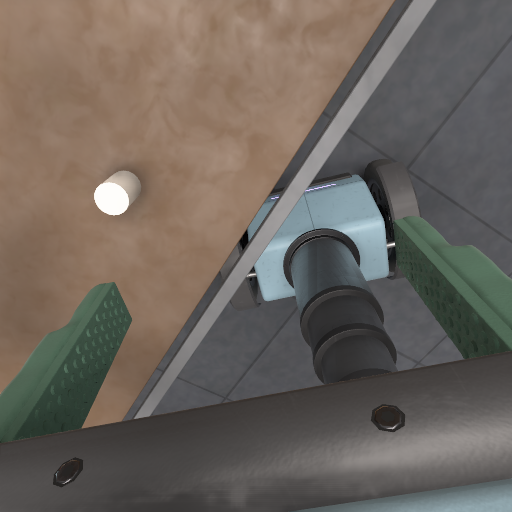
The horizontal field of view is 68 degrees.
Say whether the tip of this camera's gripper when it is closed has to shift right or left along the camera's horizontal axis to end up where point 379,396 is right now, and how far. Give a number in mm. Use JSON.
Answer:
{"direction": "right", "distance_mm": 20}

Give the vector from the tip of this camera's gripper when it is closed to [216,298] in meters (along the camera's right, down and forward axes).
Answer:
(-0.051, 0.049, 0.347)

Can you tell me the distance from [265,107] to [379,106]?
885 mm

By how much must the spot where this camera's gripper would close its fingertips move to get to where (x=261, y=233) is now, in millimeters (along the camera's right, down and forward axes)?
(7, -34, 306)

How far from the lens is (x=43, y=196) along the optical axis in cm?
45.1

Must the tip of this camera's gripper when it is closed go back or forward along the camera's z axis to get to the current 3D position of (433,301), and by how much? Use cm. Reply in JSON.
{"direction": "back", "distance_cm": 3.5}

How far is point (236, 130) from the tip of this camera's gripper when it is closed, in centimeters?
30.4

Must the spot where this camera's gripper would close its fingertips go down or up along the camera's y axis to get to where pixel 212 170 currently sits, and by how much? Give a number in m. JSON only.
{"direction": "up", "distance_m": 0.105}

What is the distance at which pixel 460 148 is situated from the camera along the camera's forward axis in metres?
1.217

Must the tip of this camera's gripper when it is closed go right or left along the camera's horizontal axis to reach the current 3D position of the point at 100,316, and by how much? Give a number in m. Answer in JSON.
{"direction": "left", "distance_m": 0.055}

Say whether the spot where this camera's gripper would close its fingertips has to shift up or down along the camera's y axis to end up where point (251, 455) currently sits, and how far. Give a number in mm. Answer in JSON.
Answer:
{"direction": "down", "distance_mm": 22}

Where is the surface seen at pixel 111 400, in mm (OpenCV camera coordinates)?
(-228, 228, 601)

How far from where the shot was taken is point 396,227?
140 millimetres

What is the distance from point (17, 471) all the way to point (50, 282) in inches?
19.63

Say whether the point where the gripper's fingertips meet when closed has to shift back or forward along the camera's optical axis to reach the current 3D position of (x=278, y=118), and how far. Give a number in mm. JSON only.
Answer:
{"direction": "forward", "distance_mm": 261}

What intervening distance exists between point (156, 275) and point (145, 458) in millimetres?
456

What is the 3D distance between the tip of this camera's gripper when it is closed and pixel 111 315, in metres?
0.057

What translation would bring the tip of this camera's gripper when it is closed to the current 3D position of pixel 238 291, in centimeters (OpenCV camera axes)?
(-4.7, 9.0, 88.4)

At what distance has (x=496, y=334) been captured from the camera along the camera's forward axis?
0.270 ft

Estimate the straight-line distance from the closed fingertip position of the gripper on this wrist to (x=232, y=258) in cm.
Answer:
84.6
